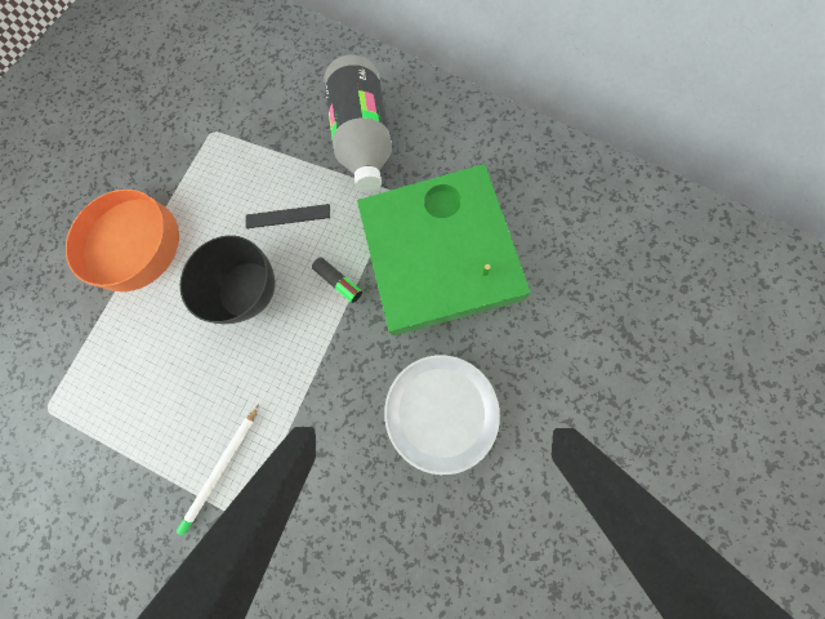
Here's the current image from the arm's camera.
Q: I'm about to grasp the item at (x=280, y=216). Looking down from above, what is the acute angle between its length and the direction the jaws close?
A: About 5 degrees.
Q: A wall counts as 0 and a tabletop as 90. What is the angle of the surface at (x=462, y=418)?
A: About 90 degrees.
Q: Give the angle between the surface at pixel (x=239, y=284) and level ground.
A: About 0 degrees.
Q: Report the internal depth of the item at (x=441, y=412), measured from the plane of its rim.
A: About 1.5 cm.
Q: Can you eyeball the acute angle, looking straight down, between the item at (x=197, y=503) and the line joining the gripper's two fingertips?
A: About 61 degrees.
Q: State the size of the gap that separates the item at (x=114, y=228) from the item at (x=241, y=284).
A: About 6.9 cm.
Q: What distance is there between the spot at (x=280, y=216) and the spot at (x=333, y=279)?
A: About 11.9 cm.
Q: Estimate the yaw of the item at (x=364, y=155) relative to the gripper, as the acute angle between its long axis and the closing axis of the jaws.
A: About 80 degrees.
